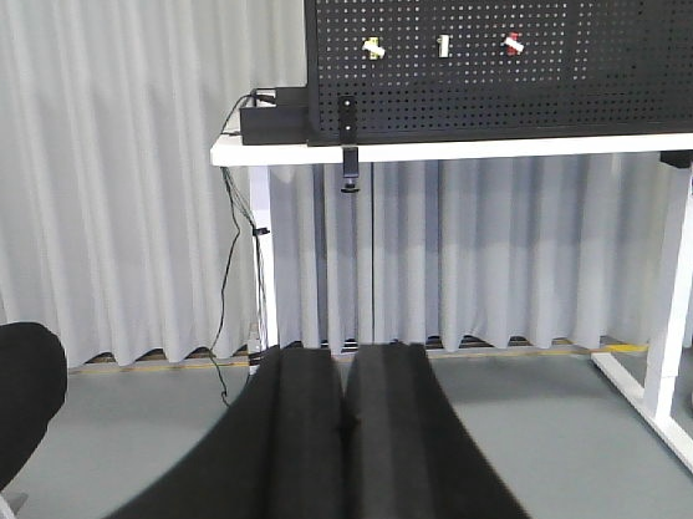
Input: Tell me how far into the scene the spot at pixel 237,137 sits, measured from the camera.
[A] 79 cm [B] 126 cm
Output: [B]
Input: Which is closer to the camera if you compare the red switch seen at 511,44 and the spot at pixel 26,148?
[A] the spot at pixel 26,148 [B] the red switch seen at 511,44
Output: [B]
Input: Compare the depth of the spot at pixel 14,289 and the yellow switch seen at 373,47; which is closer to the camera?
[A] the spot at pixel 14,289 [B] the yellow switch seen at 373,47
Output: [B]
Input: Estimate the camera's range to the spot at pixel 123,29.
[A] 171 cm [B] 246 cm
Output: [A]
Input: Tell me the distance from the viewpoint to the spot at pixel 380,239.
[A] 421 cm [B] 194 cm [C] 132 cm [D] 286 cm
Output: [B]
